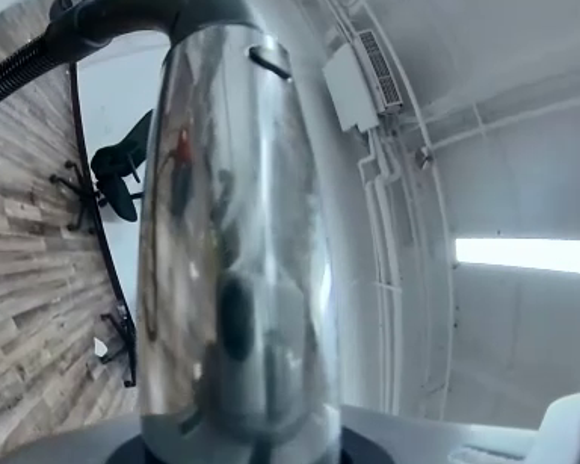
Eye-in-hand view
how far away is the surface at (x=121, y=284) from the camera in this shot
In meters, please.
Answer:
It's about 1.78 m away.
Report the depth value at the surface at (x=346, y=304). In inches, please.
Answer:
It's 110 in away.
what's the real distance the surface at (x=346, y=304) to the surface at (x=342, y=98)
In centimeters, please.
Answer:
It comes to 239 cm.
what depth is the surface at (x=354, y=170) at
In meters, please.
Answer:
The surface at (x=354, y=170) sits about 2.93 m away.
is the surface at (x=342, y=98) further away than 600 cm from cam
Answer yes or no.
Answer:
No
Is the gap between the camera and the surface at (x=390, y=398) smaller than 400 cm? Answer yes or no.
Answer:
Yes
